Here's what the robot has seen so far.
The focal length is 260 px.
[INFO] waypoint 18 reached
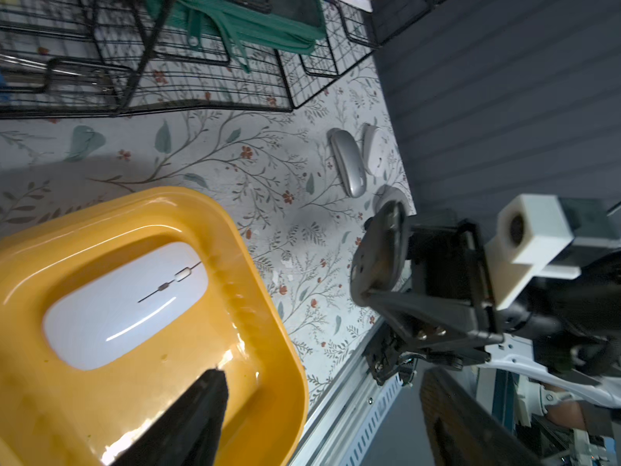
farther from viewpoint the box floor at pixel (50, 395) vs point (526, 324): point (526, 324)
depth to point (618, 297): 7 inches
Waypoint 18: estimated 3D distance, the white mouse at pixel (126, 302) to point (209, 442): 6 inches
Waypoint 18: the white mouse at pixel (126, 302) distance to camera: 8 inches
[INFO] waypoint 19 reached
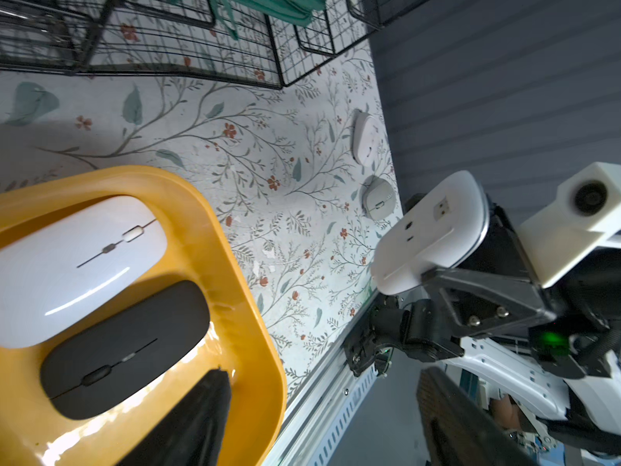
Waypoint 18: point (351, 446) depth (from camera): 15 inches
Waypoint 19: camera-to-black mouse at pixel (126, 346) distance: 7 inches
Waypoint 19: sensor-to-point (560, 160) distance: 19 inches
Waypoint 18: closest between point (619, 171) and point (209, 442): point (209, 442)
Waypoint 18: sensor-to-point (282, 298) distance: 13 inches
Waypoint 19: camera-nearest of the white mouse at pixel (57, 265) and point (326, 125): the white mouse at pixel (57, 265)
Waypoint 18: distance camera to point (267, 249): 13 inches
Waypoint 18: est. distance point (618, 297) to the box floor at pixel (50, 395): 15 inches
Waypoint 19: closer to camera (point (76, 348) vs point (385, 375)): point (76, 348)
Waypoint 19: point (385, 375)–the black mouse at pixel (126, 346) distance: 18 inches
